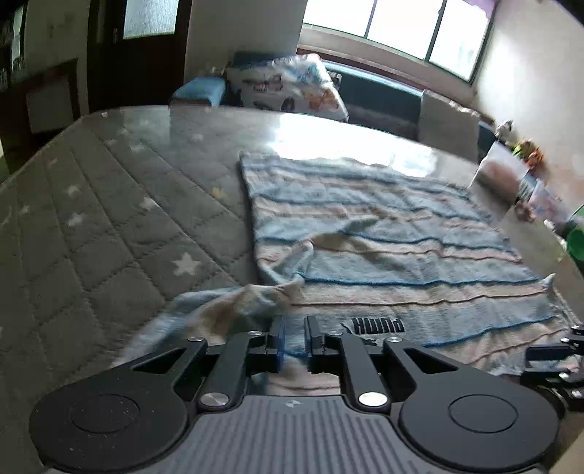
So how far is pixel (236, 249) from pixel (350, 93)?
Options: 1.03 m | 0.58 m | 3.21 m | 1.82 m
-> 1.82 m
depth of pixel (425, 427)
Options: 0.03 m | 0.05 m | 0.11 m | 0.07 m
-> 0.05 m
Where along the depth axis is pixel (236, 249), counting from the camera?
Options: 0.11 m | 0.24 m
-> 0.24 m
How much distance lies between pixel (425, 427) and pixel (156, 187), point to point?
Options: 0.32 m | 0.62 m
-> 0.32 m
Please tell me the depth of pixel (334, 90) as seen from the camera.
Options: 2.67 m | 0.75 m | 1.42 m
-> 1.42 m
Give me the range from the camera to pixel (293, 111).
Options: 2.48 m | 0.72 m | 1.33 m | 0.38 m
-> 1.33 m
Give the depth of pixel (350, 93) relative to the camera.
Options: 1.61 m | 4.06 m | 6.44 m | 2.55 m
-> 1.61 m
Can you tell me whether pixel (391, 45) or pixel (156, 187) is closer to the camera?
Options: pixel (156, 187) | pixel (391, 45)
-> pixel (156, 187)
